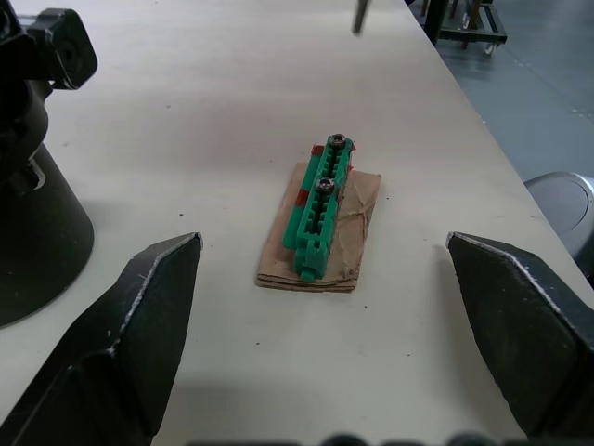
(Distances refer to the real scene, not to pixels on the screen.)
the spot at (348, 166) → the spot at (487, 366) length	2.6 inches
sensor-to-spot at (24, 243) distance	3.3 inches
sensor-to-spot at (145, 77) distance	7.1 inches
the spot at (102, 183) distance from viewpoint	5.0 inches
the spot at (487, 366) depth estimate	3.3 inches
distance between the spot at (24, 243) and the spot at (145, 77)	4.8 inches
closest to lens, the spot at (348, 166) or the spot at (287, 109)	the spot at (348, 166)
camera range to the spot at (441, 88)	6.9 inches
